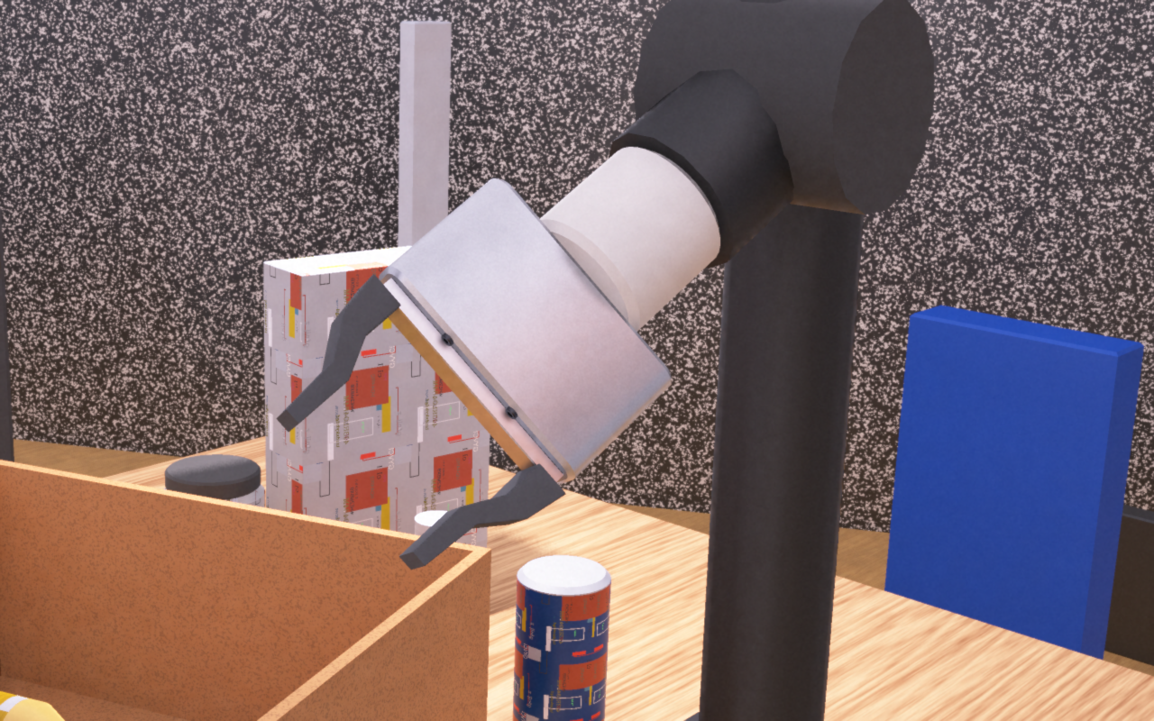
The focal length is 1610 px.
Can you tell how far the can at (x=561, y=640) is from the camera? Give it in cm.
I'd estimate 110 centimeters.
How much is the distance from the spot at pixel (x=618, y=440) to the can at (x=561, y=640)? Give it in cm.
~299 centimeters
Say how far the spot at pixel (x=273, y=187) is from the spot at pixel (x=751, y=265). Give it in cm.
Roughly 352 centimeters.
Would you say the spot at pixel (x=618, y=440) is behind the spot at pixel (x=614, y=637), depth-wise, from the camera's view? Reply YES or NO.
YES
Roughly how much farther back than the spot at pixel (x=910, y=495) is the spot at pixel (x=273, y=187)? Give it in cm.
Depth difference is 208 centimeters.
